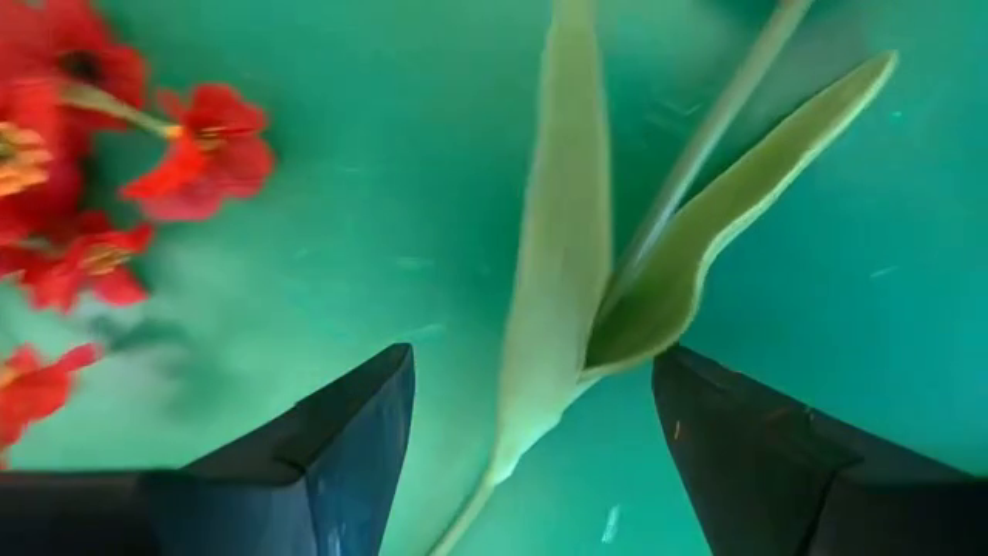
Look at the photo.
**To slide the broad leaf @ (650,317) to the nearest side edge of the photo, which way should it move, right or left?
[A] left [B] right**
B

**The broad leaf would end up on which side, left or right, if the picture were turned through 360°?
[A] left [B] right**
B

